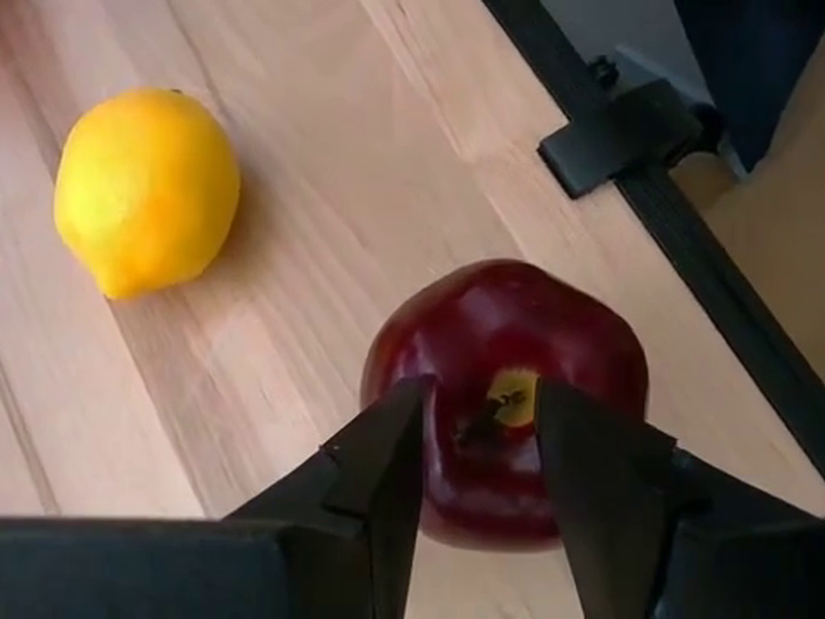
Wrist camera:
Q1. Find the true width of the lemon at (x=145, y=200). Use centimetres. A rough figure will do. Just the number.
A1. 6

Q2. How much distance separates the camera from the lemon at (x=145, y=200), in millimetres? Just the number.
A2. 162

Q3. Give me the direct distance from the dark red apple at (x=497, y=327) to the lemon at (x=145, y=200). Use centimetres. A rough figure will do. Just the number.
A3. 11

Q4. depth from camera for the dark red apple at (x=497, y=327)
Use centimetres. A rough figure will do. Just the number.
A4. 12

